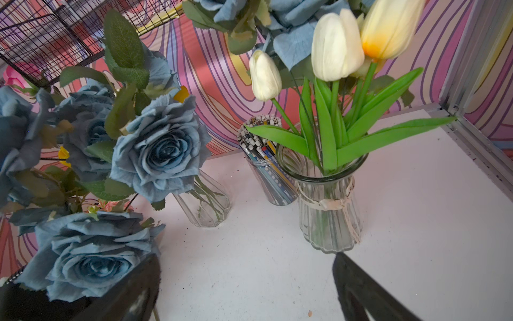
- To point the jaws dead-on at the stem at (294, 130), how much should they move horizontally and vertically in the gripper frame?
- 5.5 cm to the right, 2.0 cm up
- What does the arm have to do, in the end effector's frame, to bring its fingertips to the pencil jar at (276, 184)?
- 5.8 cm to the right, 12.0 cm down, 25.0 cm forward
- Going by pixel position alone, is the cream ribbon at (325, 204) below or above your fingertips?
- above
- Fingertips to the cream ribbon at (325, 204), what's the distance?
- 16.2 cm
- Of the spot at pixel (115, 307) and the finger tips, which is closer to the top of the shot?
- the finger tips
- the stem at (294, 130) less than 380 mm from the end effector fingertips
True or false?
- true
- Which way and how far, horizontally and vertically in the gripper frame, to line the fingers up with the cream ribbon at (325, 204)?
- 9.5 cm to the right, 5.9 cm down
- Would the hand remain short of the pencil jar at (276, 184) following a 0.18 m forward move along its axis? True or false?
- true
